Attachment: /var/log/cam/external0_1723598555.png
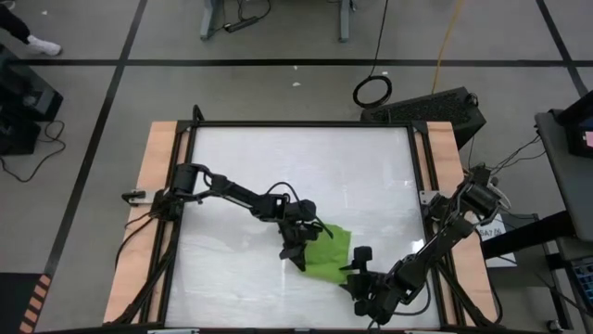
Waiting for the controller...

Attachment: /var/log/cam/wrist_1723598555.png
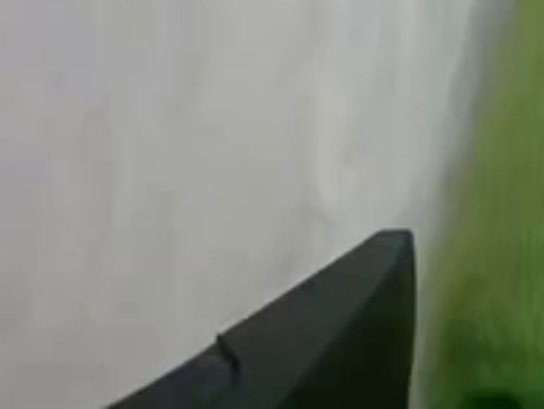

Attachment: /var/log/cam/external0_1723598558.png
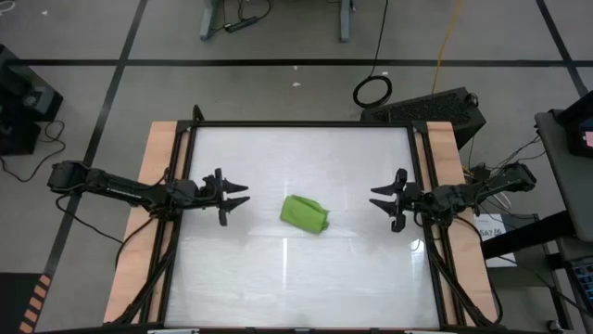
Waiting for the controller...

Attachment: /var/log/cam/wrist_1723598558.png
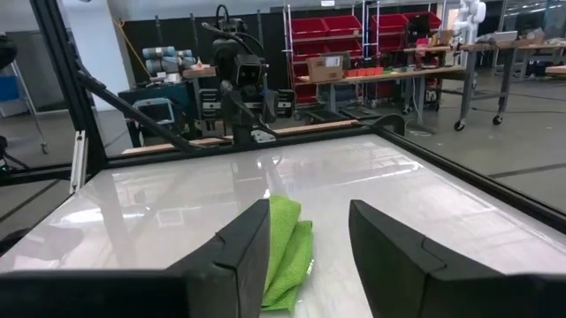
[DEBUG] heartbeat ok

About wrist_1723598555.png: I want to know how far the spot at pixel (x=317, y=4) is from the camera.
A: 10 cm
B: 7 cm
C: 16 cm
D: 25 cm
C
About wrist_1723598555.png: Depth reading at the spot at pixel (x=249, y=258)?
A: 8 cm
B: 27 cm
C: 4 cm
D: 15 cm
D
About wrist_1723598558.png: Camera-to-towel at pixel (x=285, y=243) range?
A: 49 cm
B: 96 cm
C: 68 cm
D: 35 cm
D
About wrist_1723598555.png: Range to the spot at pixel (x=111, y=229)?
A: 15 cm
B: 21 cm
A
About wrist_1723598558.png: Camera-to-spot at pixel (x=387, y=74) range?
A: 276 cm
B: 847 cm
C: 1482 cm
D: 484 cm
A
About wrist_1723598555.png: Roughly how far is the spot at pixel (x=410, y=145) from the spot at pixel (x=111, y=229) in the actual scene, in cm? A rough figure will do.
5 cm.
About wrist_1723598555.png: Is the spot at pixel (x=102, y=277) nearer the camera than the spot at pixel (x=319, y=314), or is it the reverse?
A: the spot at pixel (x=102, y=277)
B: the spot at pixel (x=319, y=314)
B
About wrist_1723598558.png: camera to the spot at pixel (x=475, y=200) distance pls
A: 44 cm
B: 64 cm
A
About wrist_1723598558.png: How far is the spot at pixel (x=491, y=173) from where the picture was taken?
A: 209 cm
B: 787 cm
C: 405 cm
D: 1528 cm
A
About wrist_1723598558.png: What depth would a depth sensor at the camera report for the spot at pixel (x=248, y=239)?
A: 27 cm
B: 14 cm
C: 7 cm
C
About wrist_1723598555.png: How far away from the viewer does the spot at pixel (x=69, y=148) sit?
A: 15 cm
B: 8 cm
A
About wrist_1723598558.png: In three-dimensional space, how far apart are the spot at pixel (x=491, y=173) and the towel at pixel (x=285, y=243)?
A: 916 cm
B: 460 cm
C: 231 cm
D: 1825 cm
C
